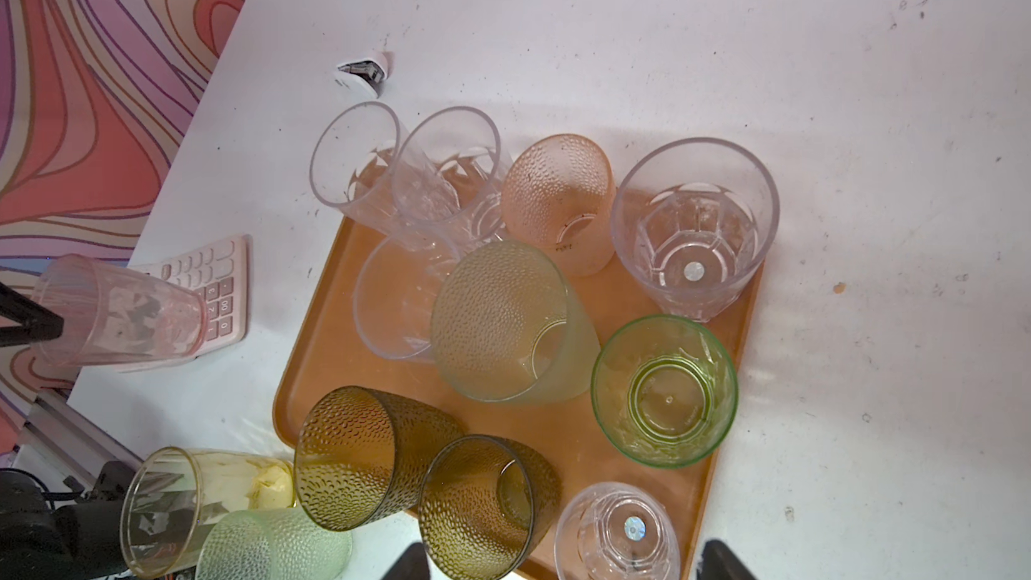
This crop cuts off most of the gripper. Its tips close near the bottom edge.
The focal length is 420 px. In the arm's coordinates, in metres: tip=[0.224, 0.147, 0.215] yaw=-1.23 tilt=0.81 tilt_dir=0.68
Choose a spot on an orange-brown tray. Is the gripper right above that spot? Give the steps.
Orange-brown tray: at (334, 361)
Spot straight below the gripper: (646, 496)
Error right in the image ≈ -0.284 m
Error up in the image ≈ 0.102 m
Image right, in the arm's axes = (cos(yaw), sin(yaw)) = (cos(-1.23), sin(-1.23)) = (0.334, -0.942)
Image up, in the arm's axes = (-sin(yaw), cos(yaw)) = (0.942, 0.334)
Move = error right × image right + error up × image up = -0.284 × (0.334, -0.942) + 0.102 × (0.942, 0.334) = (0.001, 0.302) m
New position = tip + move = (0.224, 0.147) + (0.001, 0.302) = (0.225, 0.449) m
Length of the move = √(0.001² + 0.302²) = 0.302 m
Lined up (within 0.02 m)? 0.302 ≥ 0.02, so no
